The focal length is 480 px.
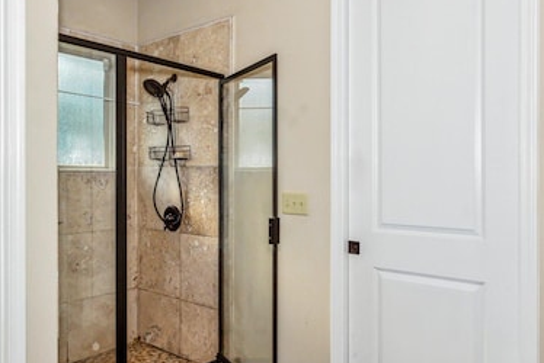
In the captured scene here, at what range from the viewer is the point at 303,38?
2492 millimetres

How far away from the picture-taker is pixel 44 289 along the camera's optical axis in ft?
5.93

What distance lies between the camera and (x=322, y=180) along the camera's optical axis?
243 cm

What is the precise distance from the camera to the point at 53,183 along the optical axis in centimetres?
182

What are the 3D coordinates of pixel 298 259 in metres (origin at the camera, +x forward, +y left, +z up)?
(2.53, -0.13, -0.40)

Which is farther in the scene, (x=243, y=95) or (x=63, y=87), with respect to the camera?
(x=243, y=95)

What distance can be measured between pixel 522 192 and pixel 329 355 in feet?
3.81

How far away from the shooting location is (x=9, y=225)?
5.54ft

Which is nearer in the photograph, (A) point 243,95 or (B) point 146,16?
(A) point 243,95

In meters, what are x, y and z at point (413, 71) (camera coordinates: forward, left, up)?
(2.19, -0.62, 0.49)

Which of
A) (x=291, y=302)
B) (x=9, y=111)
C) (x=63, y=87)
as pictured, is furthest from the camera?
(x=291, y=302)

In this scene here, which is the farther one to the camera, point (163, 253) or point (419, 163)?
point (163, 253)

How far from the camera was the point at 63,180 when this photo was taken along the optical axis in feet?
6.99

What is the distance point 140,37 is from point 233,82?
42.6 inches

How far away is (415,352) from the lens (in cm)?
224

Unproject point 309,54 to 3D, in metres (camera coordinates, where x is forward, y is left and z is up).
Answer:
(2.47, -0.18, 0.65)

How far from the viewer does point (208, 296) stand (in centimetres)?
295

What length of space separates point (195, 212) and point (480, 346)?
65.2 inches

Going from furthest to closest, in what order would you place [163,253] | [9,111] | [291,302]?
1. [163,253]
2. [291,302]
3. [9,111]

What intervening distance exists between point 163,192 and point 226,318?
2.81 feet

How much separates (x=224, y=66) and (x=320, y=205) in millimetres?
1055

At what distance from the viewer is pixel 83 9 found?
9.99 feet

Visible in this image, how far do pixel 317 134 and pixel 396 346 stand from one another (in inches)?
41.7
